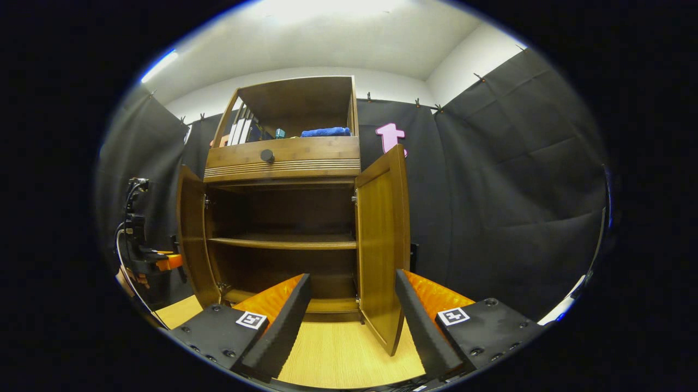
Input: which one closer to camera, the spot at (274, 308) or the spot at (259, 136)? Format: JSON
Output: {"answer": "spot at (274, 308)"}
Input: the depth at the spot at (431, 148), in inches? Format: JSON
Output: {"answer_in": 44.7}
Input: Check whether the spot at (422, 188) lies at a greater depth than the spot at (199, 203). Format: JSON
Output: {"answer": true}
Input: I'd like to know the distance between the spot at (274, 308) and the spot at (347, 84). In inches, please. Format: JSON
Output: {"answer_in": 36.7}
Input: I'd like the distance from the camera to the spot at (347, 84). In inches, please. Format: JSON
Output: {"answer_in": 26.5}
